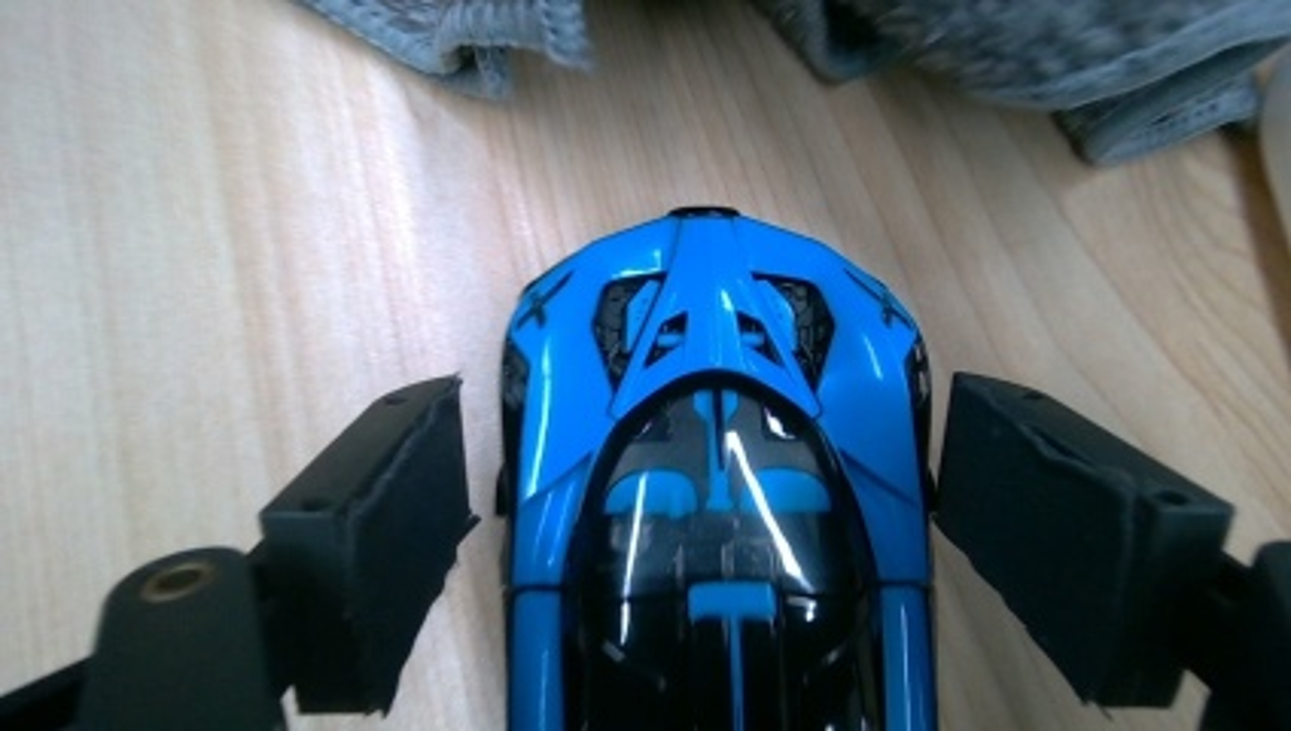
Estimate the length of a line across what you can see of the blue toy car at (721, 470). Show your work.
Real size ≈ 5.6 cm
Edges: (500, 476), (926, 465)
Size in the image = √((926 − 500)² + (476 − 465)²) = 426 px
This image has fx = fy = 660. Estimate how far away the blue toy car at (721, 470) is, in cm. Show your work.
Depth = focal length × real size ÷ size in the image = 660 × 5.6 ÷ 426 = 8.7 cm
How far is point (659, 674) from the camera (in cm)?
7.6
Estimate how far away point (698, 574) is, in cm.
7.9
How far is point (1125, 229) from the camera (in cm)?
13.4
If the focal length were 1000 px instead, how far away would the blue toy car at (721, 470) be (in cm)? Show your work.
Depth = focal length × real size ÷ size in the image = 1000 × 5.6 ÷ 426 = 13.1 cm
